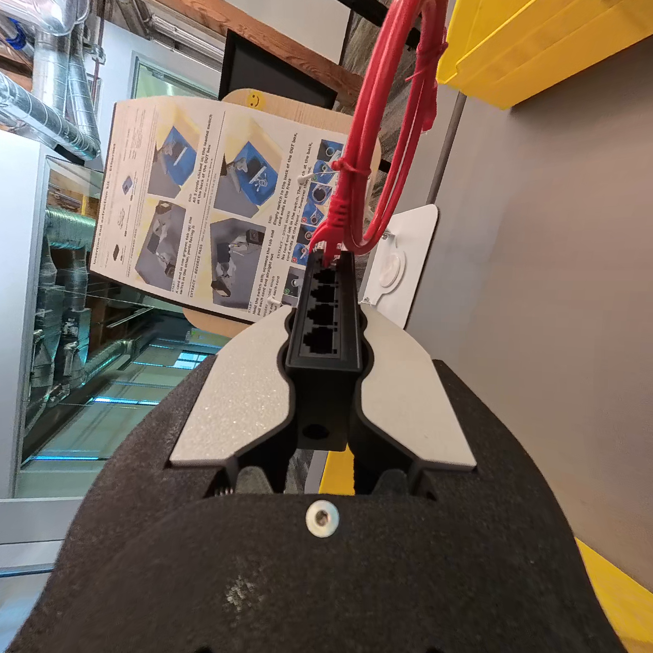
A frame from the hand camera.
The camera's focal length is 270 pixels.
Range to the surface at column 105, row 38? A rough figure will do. 2.9 metres
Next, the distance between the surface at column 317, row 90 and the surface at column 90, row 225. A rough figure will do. 4.2 metres
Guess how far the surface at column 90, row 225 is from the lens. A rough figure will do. 3.6 metres
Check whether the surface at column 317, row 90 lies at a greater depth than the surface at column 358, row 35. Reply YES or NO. NO
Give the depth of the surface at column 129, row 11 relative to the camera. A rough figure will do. 2.9 metres
